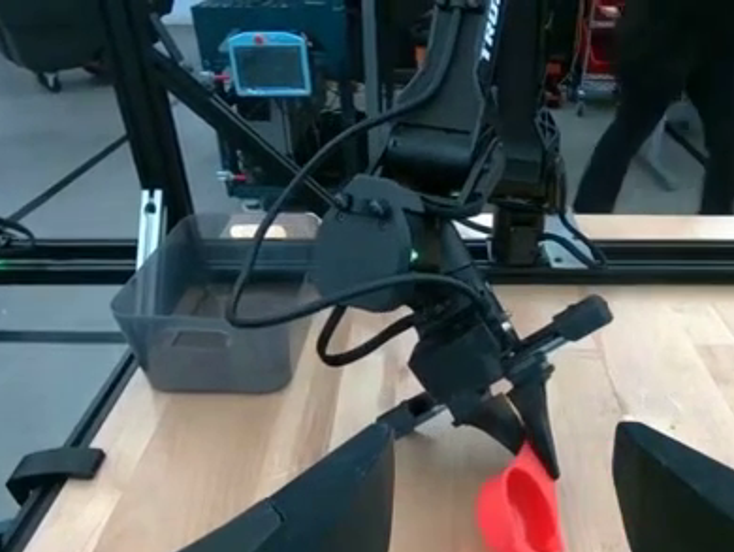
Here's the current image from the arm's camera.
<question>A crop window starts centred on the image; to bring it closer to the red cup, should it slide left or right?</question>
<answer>Right.</answer>
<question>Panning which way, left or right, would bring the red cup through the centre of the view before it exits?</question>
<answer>Right.</answer>
